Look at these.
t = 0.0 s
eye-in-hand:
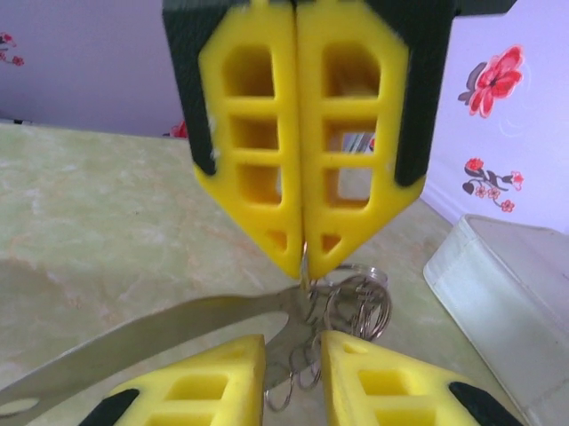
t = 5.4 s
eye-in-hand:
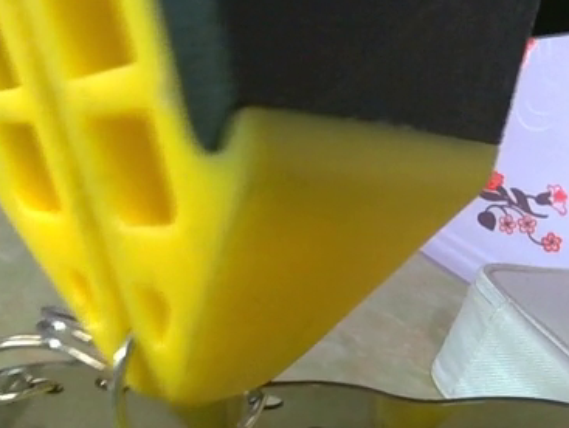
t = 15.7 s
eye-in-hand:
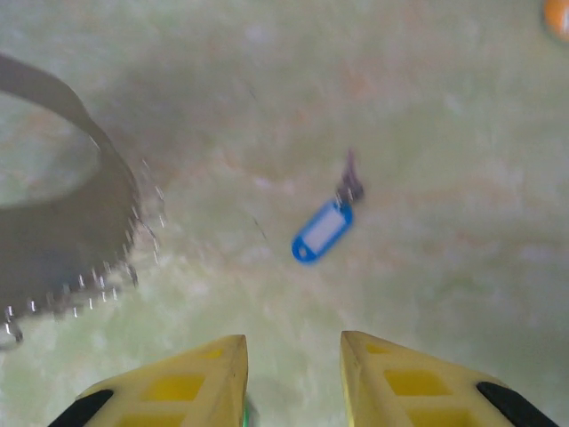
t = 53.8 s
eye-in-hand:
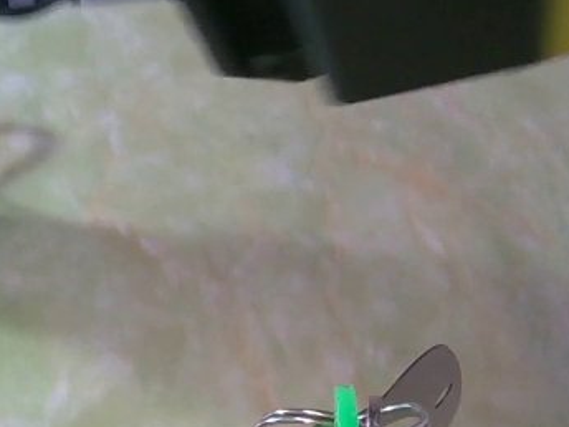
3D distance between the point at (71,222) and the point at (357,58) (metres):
0.340
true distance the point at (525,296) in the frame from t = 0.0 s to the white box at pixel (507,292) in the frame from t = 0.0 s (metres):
0.017
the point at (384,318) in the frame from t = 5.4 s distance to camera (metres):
0.522
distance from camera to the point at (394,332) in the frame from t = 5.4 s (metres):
0.508
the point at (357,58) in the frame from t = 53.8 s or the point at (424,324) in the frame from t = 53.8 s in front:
point at (357,58) in the frame from t = 53.8 s
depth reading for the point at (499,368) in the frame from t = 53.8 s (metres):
0.335
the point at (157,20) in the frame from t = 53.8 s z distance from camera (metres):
0.543
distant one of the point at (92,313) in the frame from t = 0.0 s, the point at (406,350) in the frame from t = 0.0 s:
point at (406,350) in the frame from t = 0.0 s
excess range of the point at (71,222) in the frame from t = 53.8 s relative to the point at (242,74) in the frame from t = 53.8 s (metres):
0.289
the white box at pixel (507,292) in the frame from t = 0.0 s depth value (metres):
0.347
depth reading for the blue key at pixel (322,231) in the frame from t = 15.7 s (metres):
0.230
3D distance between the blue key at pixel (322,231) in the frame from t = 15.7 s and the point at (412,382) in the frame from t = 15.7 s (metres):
0.160
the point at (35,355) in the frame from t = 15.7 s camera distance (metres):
0.272
